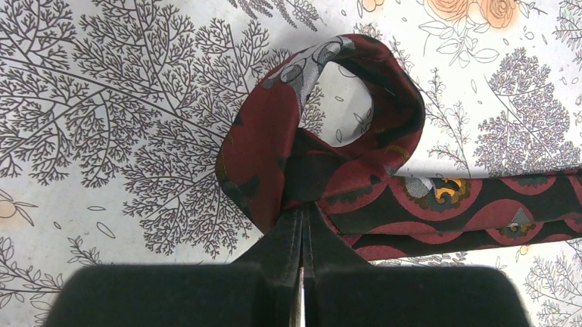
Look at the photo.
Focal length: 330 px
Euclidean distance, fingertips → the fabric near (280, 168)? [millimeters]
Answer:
That's about 34 mm.
